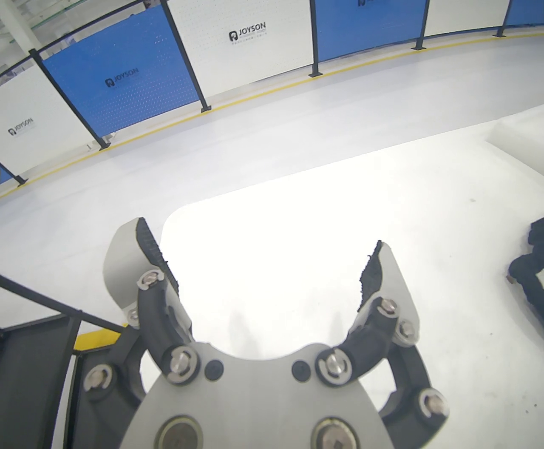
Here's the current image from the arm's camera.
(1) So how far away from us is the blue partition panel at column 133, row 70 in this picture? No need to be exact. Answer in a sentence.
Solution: The blue partition panel at column 133, row 70 is at a depth of 212cm.
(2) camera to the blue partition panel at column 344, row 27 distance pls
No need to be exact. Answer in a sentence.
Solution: Relative to the camera, the blue partition panel at column 344, row 27 sits at a depth of 213cm.
